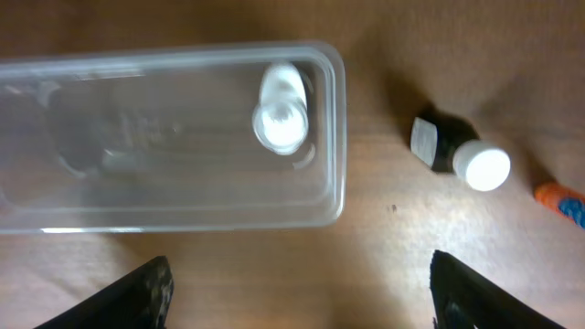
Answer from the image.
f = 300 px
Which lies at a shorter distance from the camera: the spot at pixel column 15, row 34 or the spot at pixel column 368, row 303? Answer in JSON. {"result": "spot at pixel column 15, row 34"}
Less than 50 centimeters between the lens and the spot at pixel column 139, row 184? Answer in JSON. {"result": true}
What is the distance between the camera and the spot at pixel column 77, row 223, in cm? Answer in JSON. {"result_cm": 36}
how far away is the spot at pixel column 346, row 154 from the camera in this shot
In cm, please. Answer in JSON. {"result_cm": 32}
